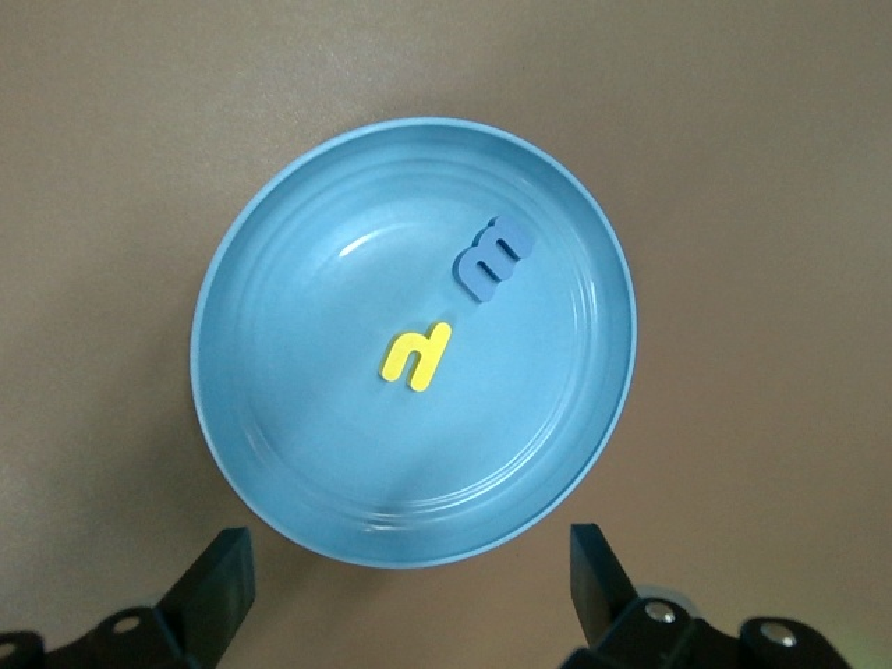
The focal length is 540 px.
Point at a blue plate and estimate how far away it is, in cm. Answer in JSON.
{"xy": [279, 460], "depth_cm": 23.4}
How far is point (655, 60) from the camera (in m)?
0.259
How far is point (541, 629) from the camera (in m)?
0.310
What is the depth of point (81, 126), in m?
0.197
